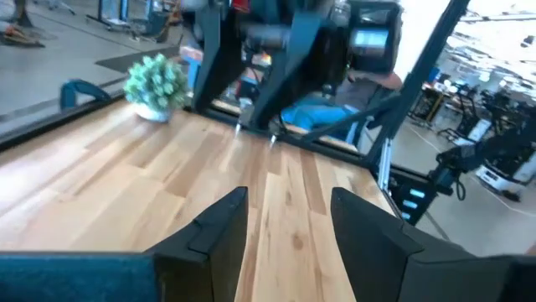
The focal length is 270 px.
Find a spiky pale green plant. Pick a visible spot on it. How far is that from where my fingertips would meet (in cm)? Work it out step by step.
Where the fingertips would meet: at (295, 201), depth ≈ 11.0 cm
Spiky pale green plant: at (157, 80), depth ≈ 59.0 cm
Forward = object depth - fingertip depth = 59.0 - 11.0 = 48.0 cm
Right of the fingertips ≈ -25.7 cm
Down from the fingertips ≈ -17.8 cm
Distance = sqrt(forward^2 + right^2 + down^2) = sqrt(48.0^2 + (-25.7)^2 + (-17.8)^2) = 57.3 cm
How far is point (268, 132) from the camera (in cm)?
80.9
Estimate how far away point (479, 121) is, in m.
3.491
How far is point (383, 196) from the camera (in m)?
0.710
